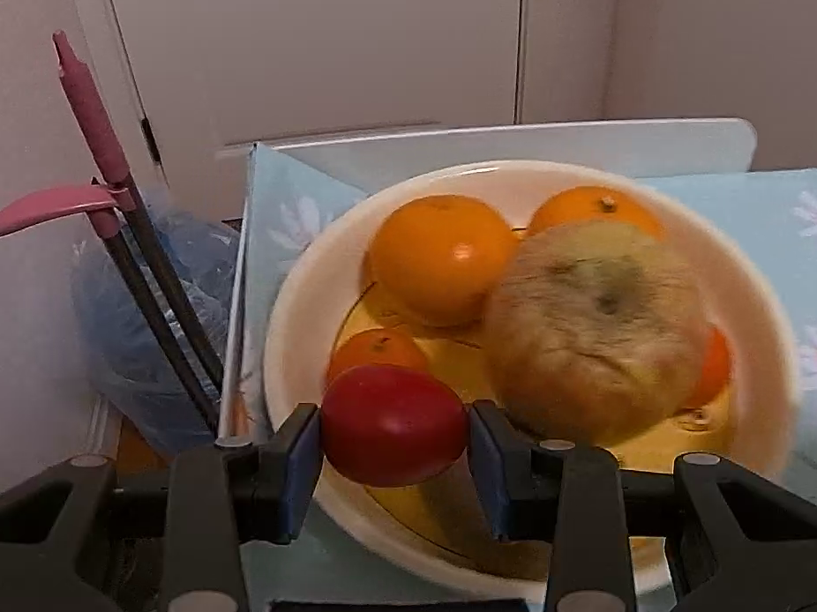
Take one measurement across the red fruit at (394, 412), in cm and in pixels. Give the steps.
True span: about 2.8 cm
Edge pixels: (394, 366), (394, 488)
Span in pixels = 488 - 366 = 122 px
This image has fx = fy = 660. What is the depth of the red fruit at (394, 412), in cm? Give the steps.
Depth = focal length * true span / span in pixels = 660 * 2.8 / 122 = 15.1 cm
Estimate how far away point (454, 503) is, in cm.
18.9
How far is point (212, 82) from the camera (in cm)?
120.8
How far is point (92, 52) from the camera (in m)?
1.11
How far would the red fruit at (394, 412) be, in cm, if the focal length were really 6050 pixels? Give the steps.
Depth = focal length * true span / span in pixels = 6050 * 2.8 / 122 = 138.9 cm
